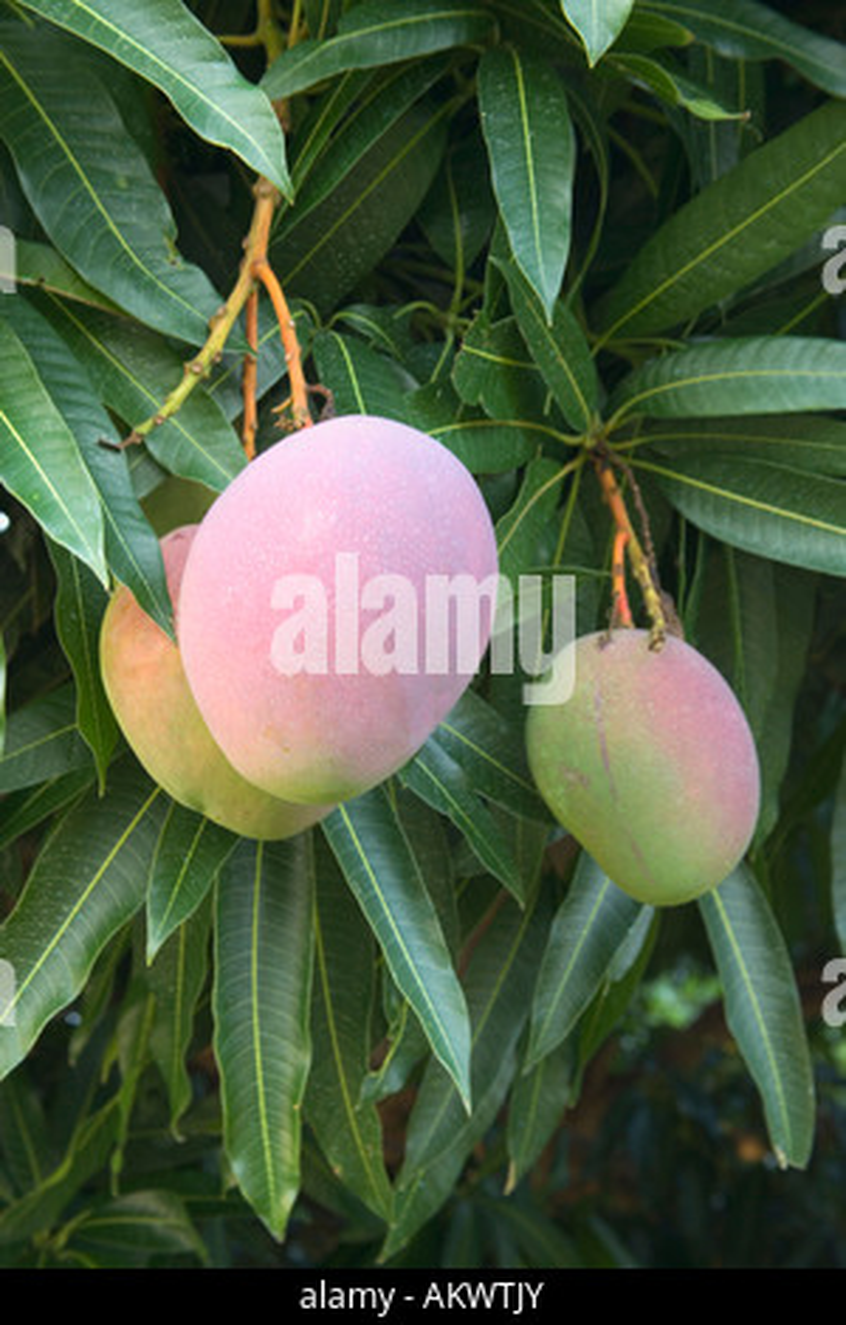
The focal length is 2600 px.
At what distance from the camera does the fruit stalk @ <227, 322> appear? In millimetres, please. No need to be exact.
Answer:
787
Which is nearest the camera out of the large pink mango @ <336, 641> and the green leaf @ <263, 1016>?
Answer:
large pink mango
For this image, is the twig @ <633, 548> less than 1300 mm away from the camera?
Answer:
yes
Less than 600 mm between the lens and the spot at pixel <376, 816>?
Answer:
no
